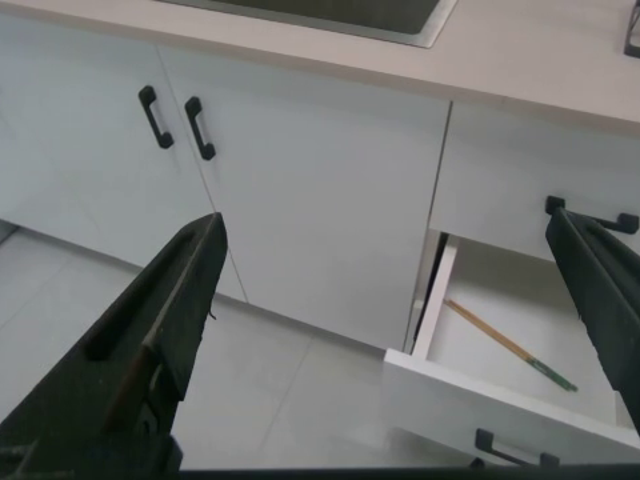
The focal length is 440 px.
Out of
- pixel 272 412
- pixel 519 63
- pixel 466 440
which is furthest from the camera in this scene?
pixel 272 412

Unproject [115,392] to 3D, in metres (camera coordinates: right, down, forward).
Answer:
(-0.034, 0.025, 0.075)

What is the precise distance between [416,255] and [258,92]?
31.5cm

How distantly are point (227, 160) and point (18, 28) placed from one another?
325 millimetres

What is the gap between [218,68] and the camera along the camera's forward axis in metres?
0.534

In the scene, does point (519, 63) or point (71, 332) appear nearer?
point (519, 63)

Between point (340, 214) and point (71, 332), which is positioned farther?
point (71, 332)

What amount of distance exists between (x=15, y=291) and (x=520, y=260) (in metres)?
1.227

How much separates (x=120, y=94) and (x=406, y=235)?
452 mm

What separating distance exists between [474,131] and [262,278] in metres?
0.540

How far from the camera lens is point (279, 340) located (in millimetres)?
1062

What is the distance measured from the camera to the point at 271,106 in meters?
0.544

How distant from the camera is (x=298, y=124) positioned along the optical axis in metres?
0.549

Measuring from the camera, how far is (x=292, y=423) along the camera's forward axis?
951 millimetres

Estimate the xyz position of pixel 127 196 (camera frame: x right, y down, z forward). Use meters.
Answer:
(-0.357, -0.081, 0.846)

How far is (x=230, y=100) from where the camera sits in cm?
56.5

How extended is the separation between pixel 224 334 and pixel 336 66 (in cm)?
79.0

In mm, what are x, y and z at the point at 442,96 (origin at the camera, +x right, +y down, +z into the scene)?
(120, -142, 424)

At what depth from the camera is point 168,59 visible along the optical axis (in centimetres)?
55.6

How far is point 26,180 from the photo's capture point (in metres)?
0.965

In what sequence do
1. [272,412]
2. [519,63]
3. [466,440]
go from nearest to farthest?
[519,63] < [466,440] < [272,412]

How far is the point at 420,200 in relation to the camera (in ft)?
1.840

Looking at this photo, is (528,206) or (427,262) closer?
(528,206)
